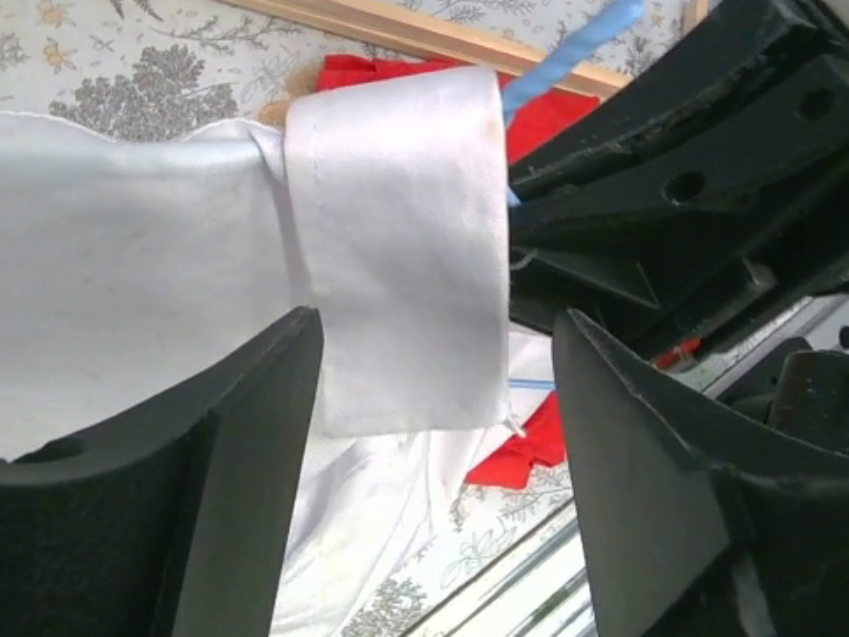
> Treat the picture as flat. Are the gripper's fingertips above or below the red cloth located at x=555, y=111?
The gripper's fingertips appear below the red cloth located at x=555, y=111 in the picture.
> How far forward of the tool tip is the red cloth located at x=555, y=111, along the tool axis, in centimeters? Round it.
35 cm in the pointing direction.
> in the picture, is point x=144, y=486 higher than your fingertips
No.
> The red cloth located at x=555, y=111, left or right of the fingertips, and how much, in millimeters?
Just about 89 mm right.
